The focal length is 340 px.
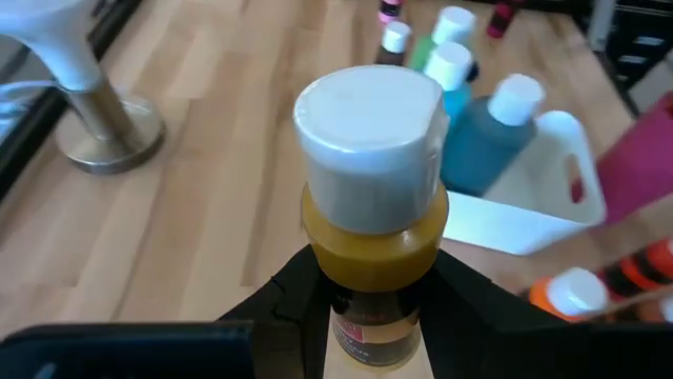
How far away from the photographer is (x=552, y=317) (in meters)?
0.061

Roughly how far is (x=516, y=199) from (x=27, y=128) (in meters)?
0.517

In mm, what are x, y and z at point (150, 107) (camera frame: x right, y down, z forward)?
(-205, -92, 367)

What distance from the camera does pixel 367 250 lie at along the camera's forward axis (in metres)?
0.065

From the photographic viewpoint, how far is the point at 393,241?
0.213ft

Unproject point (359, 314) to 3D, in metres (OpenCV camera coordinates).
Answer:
(0.005, 0.029, 0.082)

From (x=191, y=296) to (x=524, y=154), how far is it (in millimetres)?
384

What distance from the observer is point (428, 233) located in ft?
0.223

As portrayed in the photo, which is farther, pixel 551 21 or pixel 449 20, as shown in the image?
pixel 551 21

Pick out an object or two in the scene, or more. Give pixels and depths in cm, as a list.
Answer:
- ochre-yellow paint bottle [370, 241]: 6.5 cm

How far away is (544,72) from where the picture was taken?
1.697ft

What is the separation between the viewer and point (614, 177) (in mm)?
332

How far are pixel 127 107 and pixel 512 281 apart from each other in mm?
432

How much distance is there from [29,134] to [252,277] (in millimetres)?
272

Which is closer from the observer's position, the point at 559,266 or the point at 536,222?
the point at 536,222

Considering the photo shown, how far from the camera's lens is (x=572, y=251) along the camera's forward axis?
1.148 feet

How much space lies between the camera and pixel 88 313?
26.8cm

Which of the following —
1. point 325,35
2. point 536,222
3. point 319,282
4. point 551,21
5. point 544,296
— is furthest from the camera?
point 551,21
